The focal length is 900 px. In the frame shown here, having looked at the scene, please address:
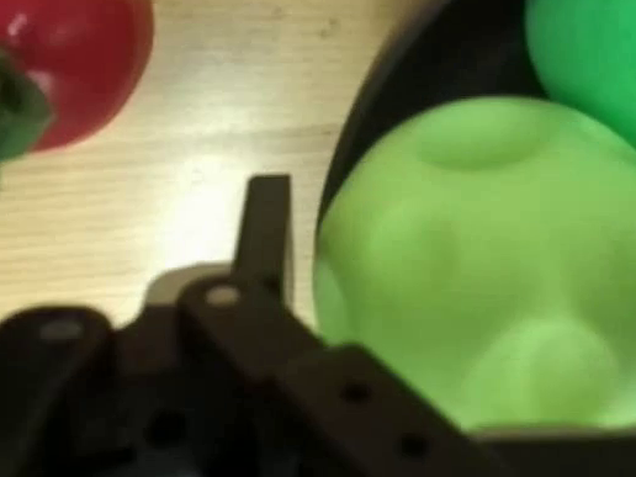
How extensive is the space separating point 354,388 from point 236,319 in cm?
2.4

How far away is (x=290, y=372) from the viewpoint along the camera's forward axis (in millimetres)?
93

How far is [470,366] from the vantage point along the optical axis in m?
0.135

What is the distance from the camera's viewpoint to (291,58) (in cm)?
21.6

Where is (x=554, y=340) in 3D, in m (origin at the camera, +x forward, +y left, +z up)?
(0.133, -0.035, -0.015)

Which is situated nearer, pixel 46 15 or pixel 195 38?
pixel 46 15

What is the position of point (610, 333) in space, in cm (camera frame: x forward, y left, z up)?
(13.4, -4.4, -1.4)

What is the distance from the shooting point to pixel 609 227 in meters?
0.137

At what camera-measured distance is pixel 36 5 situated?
15.7 cm

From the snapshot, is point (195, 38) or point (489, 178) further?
point (195, 38)

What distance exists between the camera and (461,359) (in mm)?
136

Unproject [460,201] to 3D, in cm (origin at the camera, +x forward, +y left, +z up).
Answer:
(14.0, -2.2, 0.6)

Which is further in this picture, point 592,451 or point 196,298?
point 196,298

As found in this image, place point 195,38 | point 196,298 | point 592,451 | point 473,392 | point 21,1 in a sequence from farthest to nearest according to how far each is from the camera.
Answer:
point 195,38 → point 21,1 → point 473,392 → point 196,298 → point 592,451

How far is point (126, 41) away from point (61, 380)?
0.287 ft

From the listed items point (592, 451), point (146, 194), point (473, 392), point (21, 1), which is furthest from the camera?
point (146, 194)

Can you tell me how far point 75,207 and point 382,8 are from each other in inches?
3.92

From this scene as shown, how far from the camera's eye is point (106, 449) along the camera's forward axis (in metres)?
0.109

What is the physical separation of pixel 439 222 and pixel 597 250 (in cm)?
2.4

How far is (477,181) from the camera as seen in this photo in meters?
0.140

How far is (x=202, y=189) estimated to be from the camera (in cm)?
24.1

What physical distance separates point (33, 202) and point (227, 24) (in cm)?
7.6

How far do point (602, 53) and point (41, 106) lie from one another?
91mm
